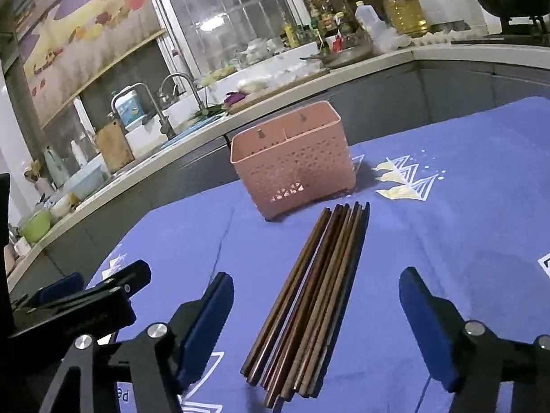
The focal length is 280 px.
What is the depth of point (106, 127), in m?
1.161
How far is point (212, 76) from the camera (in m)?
1.254
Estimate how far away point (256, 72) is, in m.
1.260
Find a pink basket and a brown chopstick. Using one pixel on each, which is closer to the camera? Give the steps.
Pink basket: at (289, 160), depth ≈ 37.4 cm
Brown chopstick: at (251, 369), depth ≈ 21.7 cm
Depths: 21.7 < 37.4
Closer: brown chopstick
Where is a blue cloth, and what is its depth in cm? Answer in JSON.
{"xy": [464, 209], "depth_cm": 28.8}
